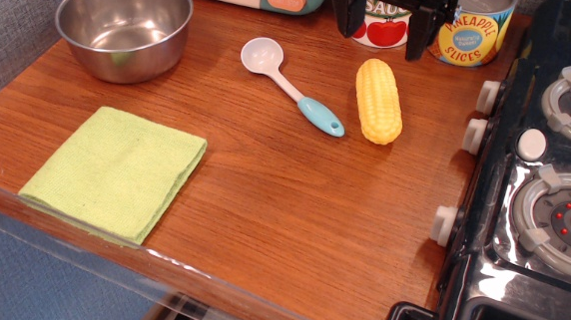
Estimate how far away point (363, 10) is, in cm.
47.8
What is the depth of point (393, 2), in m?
0.433
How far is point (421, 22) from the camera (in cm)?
41.6
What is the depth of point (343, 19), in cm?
46.4
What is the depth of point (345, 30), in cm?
47.1
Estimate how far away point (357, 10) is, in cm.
46.9
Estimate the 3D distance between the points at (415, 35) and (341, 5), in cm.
6.2
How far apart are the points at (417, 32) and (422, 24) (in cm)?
0.8
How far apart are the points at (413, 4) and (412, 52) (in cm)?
3.5
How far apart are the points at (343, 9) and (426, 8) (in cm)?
6.8
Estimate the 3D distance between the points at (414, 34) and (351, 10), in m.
0.057
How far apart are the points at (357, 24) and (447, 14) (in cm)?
8.6
